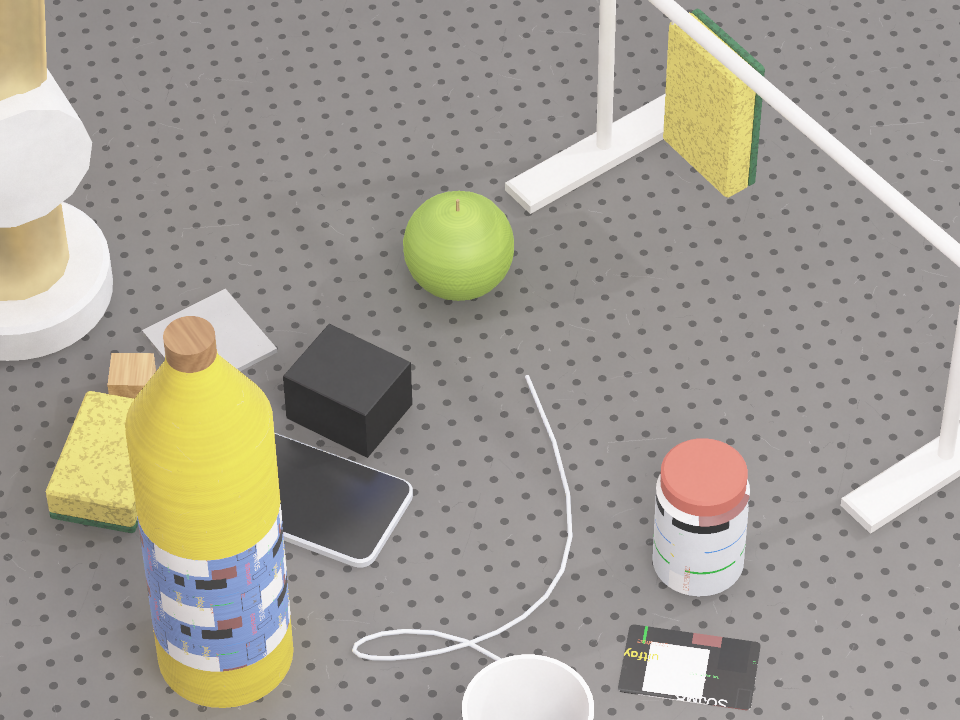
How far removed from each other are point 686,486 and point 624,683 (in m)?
0.135

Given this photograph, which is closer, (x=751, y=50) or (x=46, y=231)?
(x=46, y=231)

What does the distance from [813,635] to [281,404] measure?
40.5 centimetres

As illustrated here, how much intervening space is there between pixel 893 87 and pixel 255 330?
0.527 metres

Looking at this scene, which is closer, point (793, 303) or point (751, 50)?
point (793, 303)

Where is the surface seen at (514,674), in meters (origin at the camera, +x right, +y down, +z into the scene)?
(0.021, 0.193, 2.009)

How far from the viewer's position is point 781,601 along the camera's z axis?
214.7cm

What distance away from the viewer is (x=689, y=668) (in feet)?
6.929

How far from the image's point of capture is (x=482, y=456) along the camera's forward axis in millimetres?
2230

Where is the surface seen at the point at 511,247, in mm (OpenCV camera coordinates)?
(22, -79, 2296)

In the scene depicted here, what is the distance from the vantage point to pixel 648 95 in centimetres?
245.6

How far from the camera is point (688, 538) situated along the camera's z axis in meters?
2.099

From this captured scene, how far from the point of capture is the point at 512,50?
248.9 cm

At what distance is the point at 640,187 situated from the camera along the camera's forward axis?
2394 millimetres

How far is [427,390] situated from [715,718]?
0.332 metres

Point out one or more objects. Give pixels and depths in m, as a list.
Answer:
- jar [701, 517]: 2.087 m

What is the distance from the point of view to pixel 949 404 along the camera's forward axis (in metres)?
2.167

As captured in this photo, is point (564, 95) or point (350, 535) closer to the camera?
point (350, 535)
